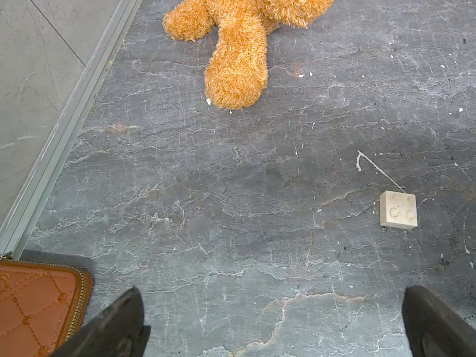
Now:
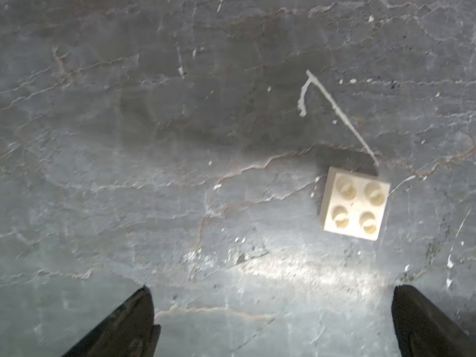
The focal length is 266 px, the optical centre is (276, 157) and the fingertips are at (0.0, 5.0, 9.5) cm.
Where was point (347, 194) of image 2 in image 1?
[396, 200]
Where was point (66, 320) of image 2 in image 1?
[224, 311]
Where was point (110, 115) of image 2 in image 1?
[261, 176]
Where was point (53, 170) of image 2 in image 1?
[227, 206]
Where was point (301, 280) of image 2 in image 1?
[378, 268]
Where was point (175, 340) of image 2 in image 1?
[300, 323]
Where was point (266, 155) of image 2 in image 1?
[344, 191]
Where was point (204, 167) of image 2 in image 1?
[311, 200]
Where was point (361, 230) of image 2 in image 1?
[408, 219]
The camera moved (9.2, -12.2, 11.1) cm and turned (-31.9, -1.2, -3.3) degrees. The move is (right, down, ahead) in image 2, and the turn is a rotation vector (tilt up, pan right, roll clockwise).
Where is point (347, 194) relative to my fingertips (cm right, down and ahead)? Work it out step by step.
Match in image 1: (396, 200)
Lens distortion: small
Without the rotation = (396, 200) rotated by (31.9, 1.2, 3.3) degrees = (412, 53)
Parallax in y = 53 - 194 = -141 px
Pixels from centre = 53 - 157 = -104 px
Depth = (focal length * move down - pixels from centre * move ahead) / parallax = (266 * (-12.2) - (-104) * 11.1) / (-141) = (-3245.2 - (-1154.4)) / (-141) = -2090.8 / (-141) = 14.8 cm
Right of the camera = (x - centre x) * depth / focal length = (347 - 276) * 14.8 / 266 = 4.0 cm
Down from the camera = (y - centre y) * depth / focal length = (194 - 157) * 14.8 / 266 = 2.1 cm
Offset = (right, down, depth) - fingertips = (4.0, 2.1, 14.8) - (0.0, 5.0, 9.5) = (4.0, -2.9, 5.3) cm
Would the fingertips close on that exact spot? no
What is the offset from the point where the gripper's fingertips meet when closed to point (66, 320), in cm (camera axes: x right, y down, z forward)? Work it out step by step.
Match in image 1: (224, 311)
Lens distortion: small
Without the rotation = (224, 311) rotated by (31.9, 1.2, 3.3) degrees = (233, 146)
Parallax in y = 146 - 320 = -174 px
Pixels from centre = 146 - 157 = -11 px
Depth = (focal length * move down - pixels from centre * move ahead) / parallax = (266 * (-12.2) - (-11) * 11.1) / (-174) = (-3245.2 - (-122.1)) / (-174) = -3123.1 / (-174) = 17.9 cm
Right of the camera: about -14.1 cm
Down from the camera: about 10.3 cm
Offset = (right, down, depth) - fingertips = (-14.1, 10.3, 17.9) - (0.0, 5.0, 9.5) = (-14.1, 5.3, 8.4) cm
Would the fingertips close on that exact spot? no
